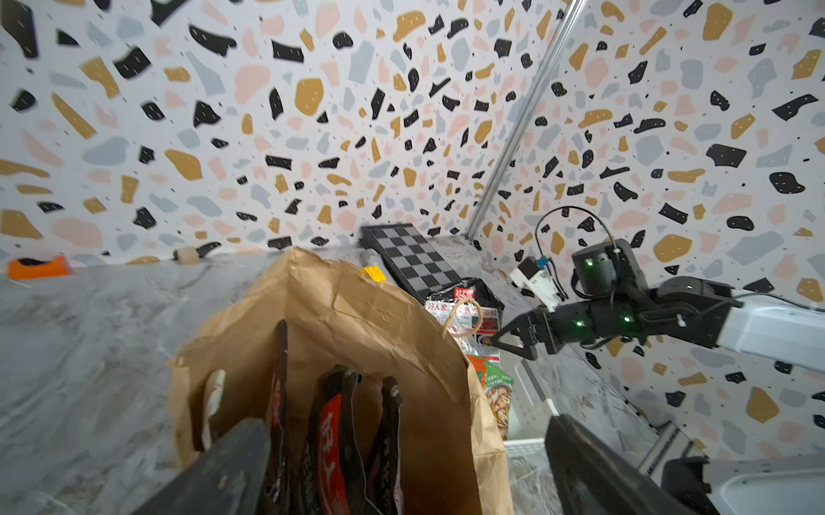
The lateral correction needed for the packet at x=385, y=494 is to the left.
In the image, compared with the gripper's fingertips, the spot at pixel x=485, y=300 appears higher.
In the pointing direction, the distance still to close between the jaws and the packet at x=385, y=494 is 2.0 inches.
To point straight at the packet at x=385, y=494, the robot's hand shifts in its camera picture down.
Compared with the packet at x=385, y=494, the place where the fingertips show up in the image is higher.
